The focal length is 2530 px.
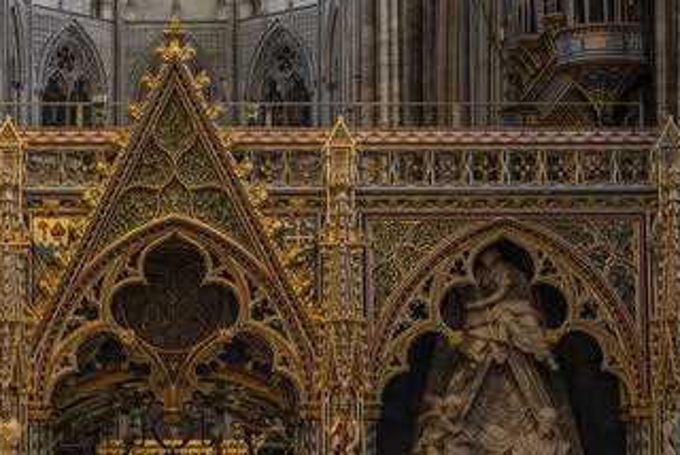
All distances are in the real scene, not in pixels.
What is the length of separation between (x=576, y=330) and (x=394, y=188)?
7.36 feet

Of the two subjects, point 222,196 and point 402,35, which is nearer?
point 222,196

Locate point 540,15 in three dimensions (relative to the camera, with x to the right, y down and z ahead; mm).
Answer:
(2151, -2269, 27303)

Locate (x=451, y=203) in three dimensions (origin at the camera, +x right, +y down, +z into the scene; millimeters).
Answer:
(1076, -236, 24539)

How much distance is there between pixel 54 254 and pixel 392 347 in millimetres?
3366

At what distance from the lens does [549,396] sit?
24.8 meters

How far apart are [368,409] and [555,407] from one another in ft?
6.35

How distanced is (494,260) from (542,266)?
488mm

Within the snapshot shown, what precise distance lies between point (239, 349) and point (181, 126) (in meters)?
2.39

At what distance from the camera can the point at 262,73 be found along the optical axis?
215 feet

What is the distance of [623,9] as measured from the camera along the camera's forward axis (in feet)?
86.0

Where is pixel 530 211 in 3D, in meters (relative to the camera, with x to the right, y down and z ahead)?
(1.84, -0.15, 24.58)

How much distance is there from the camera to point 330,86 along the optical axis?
61856 millimetres

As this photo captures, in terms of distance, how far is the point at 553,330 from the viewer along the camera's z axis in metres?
24.6

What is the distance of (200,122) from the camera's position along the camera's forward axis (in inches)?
956

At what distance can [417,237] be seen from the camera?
24.5 metres

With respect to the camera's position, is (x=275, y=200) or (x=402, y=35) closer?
(x=275, y=200)

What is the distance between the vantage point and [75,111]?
64.4 metres

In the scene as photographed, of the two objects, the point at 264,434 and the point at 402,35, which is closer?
the point at 264,434

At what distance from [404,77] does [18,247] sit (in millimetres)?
21816

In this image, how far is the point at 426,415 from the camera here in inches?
970
